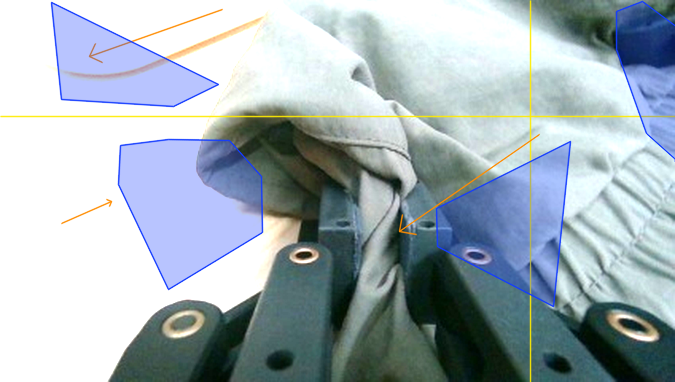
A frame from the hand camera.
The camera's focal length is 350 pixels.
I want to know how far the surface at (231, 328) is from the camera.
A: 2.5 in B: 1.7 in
A
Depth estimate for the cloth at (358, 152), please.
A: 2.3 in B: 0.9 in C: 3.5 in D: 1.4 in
C
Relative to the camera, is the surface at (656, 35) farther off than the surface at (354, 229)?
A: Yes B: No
A
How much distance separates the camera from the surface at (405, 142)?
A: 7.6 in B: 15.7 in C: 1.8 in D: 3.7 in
D
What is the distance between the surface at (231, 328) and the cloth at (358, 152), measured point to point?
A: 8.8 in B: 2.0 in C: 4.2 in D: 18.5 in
B
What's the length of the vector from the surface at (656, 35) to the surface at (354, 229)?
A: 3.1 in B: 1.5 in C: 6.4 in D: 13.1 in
C
